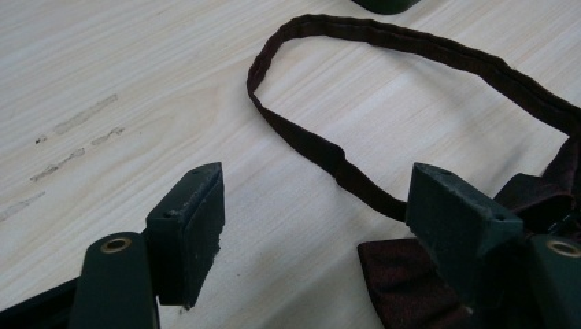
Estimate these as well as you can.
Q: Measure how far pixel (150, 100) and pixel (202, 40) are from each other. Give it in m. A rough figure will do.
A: 0.06 metres
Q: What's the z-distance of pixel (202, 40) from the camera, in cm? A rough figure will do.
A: 20 centimetres
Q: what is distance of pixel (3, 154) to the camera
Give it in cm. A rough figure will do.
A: 16 centimetres
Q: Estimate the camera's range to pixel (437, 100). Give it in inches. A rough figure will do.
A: 6 inches
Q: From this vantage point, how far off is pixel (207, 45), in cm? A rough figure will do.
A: 19 centimetres
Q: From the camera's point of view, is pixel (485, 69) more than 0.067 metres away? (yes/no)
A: yes
